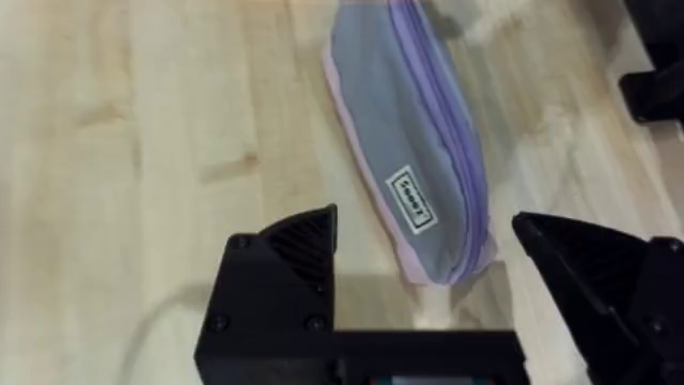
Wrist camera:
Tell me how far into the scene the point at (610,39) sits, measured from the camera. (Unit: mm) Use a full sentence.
From the viewpoint of this photo, the point at (610,39) is 359 mm away.
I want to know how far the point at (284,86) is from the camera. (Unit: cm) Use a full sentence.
The camera sees the point at (284,86) at a depth of 32.6 cm.
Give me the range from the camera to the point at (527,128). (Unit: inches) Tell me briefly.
The point at (527,128) sits 12.9 in from the camera.
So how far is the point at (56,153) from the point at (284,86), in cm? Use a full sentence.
The segment joining the point at (56,153) and the point at (284,86) has a length of 18.4 cm.
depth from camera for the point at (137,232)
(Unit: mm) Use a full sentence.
The point at (137,232) lies at roughly 285 mm from the camera.
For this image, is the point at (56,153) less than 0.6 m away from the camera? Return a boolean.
True
